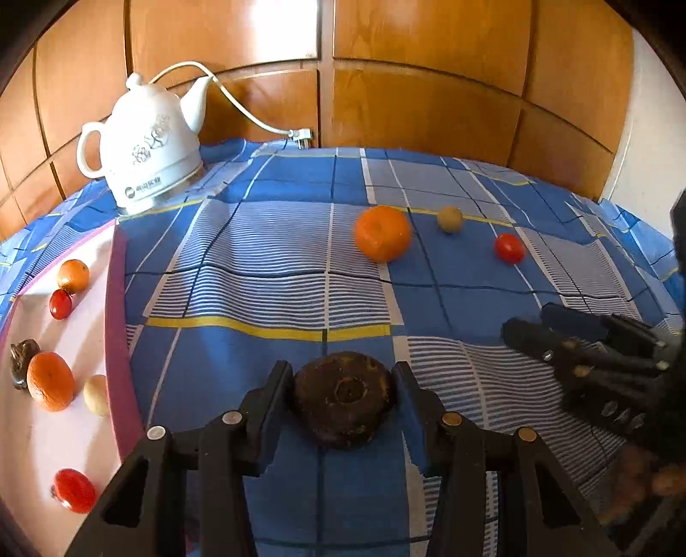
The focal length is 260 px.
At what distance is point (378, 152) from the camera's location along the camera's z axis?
370 millimetres

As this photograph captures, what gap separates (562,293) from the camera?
0.182 metres

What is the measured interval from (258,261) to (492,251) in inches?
8.07

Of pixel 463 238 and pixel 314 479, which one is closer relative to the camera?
pixel 314 479

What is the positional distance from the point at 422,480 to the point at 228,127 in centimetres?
53.7

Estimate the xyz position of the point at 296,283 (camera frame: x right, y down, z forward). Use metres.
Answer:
(-0.029, -0.010, 0.171)

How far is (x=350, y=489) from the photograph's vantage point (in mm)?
90

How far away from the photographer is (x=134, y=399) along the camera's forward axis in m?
0.105

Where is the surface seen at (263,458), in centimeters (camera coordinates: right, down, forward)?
(-2.3, 4.7, 6.5)

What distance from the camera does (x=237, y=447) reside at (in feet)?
0.212

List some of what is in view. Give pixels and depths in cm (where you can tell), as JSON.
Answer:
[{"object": "red tomato", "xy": [509, 248], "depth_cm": 19.5}, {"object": "dark brown round fruit", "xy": [344, 398], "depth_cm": 10.0}, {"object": "white cord", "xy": [251, 117]}, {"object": "white kettle", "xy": [148, 150], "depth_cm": 21.4}, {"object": "small tan-green fruit", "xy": [449, 219], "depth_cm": 21.8}, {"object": "pink tray", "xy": [115, 300], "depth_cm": 13.6}]

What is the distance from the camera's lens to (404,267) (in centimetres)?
19.1

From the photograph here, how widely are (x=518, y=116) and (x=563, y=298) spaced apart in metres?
0.417

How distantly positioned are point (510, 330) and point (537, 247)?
0.169m

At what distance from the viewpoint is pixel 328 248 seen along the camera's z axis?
7.84 inches

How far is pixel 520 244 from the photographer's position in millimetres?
195

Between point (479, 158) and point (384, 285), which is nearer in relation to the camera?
point (384, 285)

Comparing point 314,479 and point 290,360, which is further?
point 290,360
